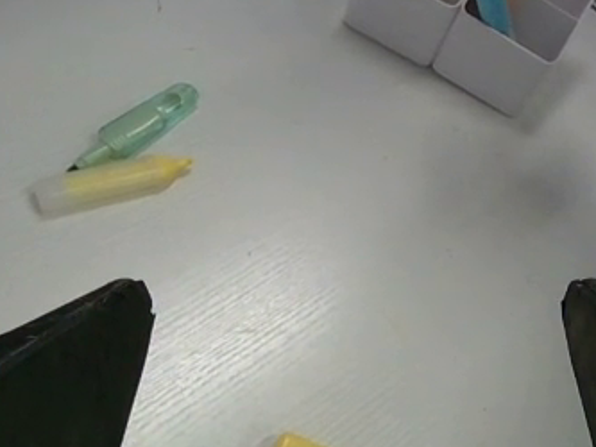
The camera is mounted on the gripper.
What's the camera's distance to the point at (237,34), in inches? approximately 23.4 in
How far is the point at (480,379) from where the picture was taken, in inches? approximately 18.1 in
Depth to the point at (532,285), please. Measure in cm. approximately 51.5 cm
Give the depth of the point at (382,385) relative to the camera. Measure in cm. approximately 44.2 cm
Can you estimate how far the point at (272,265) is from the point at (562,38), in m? approximately 0.330 m
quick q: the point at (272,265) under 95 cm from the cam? yes
